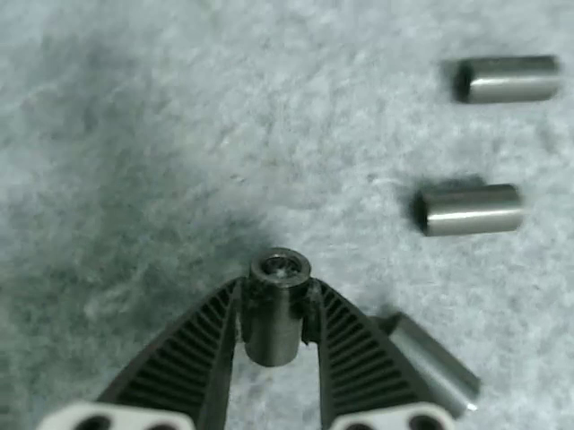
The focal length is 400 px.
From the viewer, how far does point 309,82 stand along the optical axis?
16.9 cm

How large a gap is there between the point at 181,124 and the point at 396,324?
0.11 metres

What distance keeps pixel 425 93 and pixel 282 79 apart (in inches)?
2.34

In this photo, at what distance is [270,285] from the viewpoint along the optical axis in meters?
0.11

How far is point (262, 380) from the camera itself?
0.465 feet

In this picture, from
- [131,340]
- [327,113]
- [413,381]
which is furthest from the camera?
[327,113]

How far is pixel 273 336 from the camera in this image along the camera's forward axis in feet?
0.39

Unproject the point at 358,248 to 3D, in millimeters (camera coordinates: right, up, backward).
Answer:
(23, -13, -153)

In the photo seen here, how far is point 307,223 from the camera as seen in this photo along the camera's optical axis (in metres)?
0.15

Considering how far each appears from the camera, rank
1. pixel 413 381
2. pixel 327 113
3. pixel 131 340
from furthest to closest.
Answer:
pixel 327 113 → pixel 131 340 → pixel 413 381

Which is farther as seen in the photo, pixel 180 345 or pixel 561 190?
pixel 561 190

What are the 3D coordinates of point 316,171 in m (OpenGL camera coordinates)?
(0.007, 0.018, -0.160)

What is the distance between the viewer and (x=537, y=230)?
156 millimetres

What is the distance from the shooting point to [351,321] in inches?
4.21

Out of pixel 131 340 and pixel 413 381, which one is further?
pixel 131 340

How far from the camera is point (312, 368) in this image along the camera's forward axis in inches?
5.64

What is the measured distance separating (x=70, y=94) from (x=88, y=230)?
0.192 ft

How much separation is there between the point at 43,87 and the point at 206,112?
6.8cm

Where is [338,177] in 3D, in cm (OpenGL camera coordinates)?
(1.6, 1.5, -15.9)

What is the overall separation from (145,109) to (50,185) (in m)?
0.05

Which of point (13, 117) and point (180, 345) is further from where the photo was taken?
point (13, 117)

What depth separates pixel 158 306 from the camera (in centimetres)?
14.7

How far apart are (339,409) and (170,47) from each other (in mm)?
156
